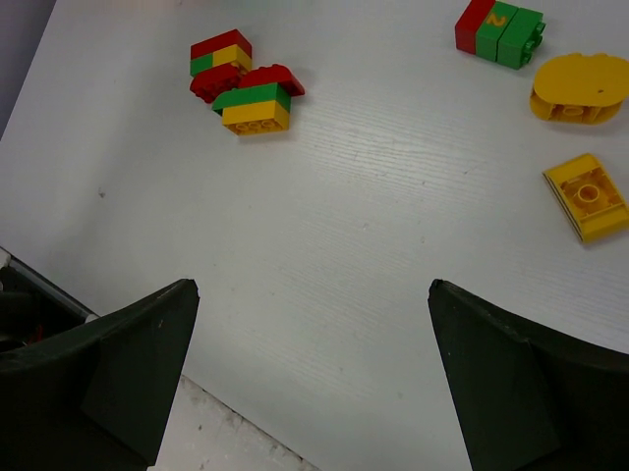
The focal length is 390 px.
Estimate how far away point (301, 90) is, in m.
0.400
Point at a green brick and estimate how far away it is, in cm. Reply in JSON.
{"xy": [521, 39], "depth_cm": 29.7}
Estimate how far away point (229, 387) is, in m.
0.386
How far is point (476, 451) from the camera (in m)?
0.106
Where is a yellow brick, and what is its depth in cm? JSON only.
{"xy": [232, 54], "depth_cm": 41.5}
